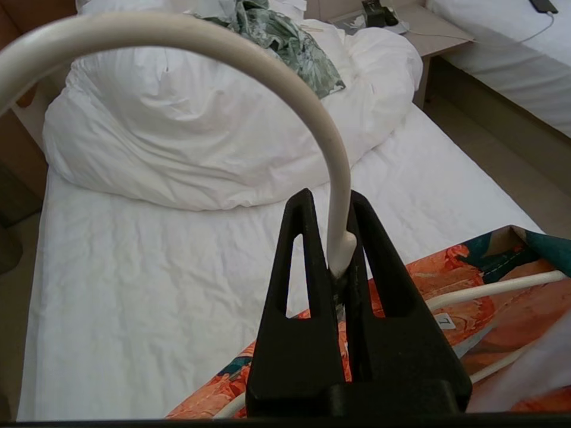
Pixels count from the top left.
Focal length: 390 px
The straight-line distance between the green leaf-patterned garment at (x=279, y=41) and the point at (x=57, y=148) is 0.708 metres.
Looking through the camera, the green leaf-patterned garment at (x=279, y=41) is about 0.910 metres away.
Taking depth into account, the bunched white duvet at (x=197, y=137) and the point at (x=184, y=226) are 0.241 metres apart.
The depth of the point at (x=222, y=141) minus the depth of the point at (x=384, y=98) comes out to -0.144 metres.
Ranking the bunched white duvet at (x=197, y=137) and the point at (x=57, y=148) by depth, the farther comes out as the point at (x=57, y=148).
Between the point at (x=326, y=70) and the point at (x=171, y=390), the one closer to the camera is the point at (x=171, y=390).
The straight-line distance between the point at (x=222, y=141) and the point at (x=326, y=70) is 0.313 metres.
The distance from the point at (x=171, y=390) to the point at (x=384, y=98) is 0.894 metres.
